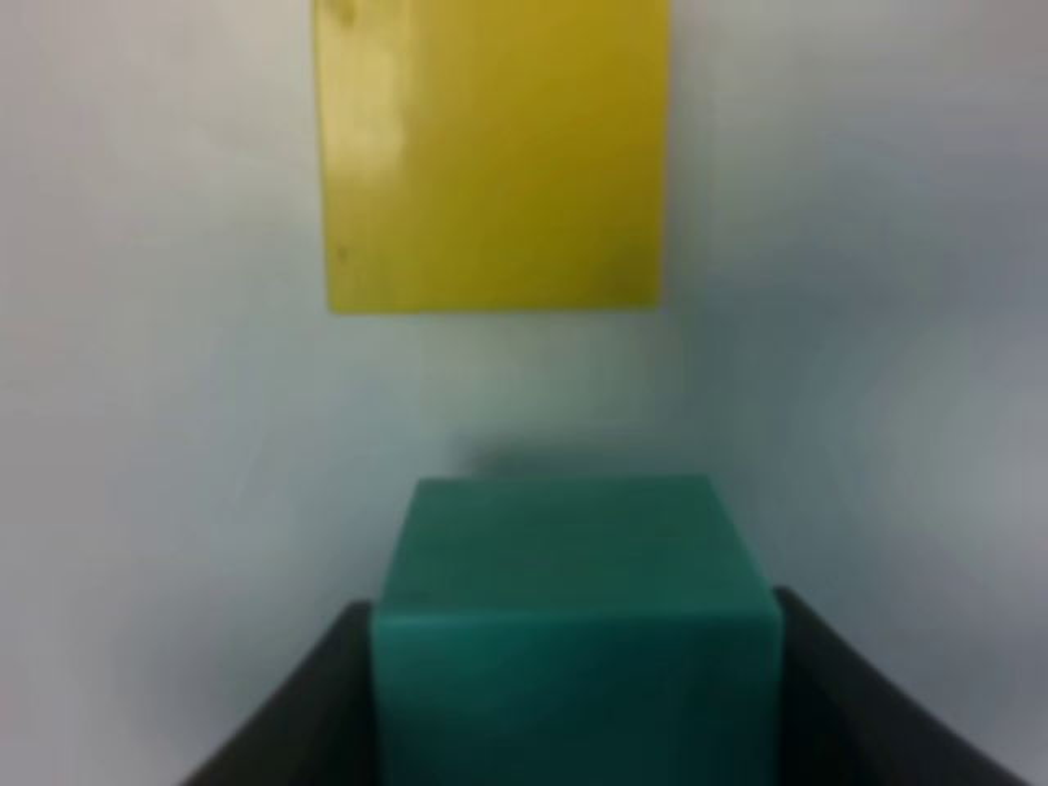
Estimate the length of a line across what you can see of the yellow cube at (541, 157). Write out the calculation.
Actual size ~ 4.0 cm
Opposite edges: (321, 157), (664, 157)
Apparent size = 664 - 321 = 343 px
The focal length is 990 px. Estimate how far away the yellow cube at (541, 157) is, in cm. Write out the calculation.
Distance = focal length * actual size / apparent size = 990 * 4.0 / 343 = 11.5 cm
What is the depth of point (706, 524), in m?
0.123
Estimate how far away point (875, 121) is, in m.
0.154
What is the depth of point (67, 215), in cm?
14.8
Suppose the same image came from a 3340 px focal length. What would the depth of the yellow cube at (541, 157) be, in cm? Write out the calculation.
Distance = focal length * actual size / apparent size = 3340 * 4.0 / 343 = 39.0 cm
